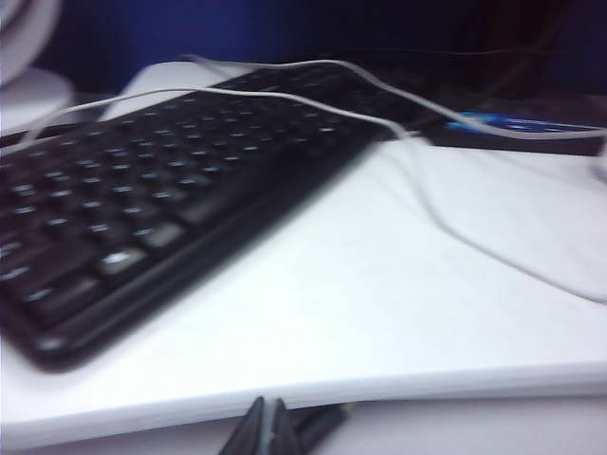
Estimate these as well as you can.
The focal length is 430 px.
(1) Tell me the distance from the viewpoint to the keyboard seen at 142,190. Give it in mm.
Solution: 226 millimetres
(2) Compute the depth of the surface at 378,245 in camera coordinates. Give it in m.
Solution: 0.252 metres
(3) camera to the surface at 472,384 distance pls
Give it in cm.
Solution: 19.1 centimetres
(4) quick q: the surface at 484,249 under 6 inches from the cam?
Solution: nope
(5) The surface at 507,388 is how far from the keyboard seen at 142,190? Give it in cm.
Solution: 20.4 centimetres
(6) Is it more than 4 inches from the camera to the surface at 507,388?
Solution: yep
